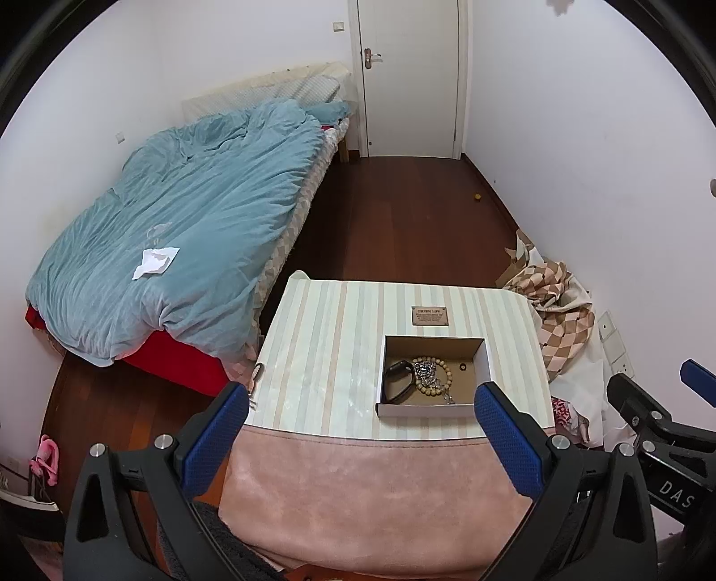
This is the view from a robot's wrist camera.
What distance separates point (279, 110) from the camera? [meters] 1.322 m.
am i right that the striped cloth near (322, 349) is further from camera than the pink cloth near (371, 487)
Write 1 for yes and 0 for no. 1
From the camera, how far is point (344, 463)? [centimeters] 38.1 cm.
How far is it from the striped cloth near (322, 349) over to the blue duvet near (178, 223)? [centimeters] 58.6 cm.
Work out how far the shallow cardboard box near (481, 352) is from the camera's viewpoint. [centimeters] 43.5 cm.
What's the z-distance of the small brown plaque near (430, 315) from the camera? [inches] 21.9 in.
